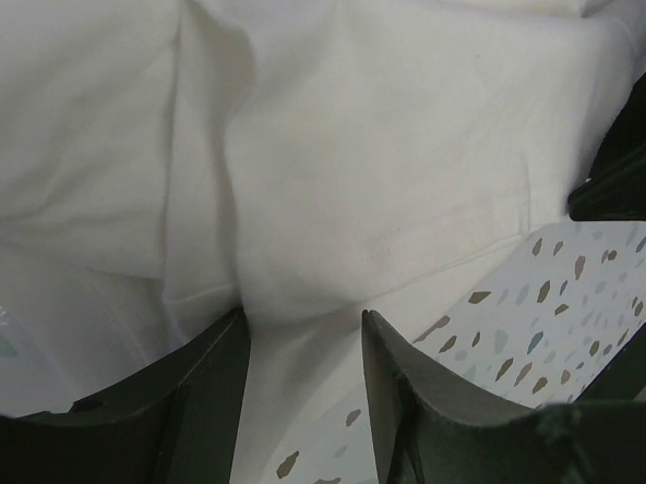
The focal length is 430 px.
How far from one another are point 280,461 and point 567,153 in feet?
0.628

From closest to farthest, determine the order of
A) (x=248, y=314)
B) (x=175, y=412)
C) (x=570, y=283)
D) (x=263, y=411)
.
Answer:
(x=175, y=412)
(x=248, y=314)
(x=263, y=411)
(x=570, y=283)

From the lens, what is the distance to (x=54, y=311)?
0.385 feet

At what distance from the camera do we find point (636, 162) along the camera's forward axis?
174 mm

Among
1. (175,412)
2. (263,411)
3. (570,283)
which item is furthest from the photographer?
(570,283)

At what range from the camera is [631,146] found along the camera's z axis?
202 mm

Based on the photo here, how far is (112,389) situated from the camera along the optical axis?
7.9 centimetres

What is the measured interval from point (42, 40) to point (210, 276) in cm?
7.1

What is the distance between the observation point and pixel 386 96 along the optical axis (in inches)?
5.32

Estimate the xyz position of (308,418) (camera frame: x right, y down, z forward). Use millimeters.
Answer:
(-6, 73, 174)

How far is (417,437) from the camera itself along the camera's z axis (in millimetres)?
63

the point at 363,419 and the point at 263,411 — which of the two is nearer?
the point at 263,411

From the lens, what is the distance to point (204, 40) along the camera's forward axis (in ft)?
0.351

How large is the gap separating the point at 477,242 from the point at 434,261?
23mm

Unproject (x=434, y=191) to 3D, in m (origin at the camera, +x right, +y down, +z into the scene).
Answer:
(0.043, -0.019, 0.162)

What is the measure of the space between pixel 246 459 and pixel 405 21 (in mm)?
168

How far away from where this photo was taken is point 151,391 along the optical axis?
0.078 m

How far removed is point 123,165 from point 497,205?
141 mm

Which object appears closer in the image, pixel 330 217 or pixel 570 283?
pixel 330 217

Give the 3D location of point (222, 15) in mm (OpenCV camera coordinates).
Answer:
(-25, -56, 105)

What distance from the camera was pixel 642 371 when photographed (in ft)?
1.471

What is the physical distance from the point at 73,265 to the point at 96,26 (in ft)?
0.199

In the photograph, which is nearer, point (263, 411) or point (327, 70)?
point (327, 70)
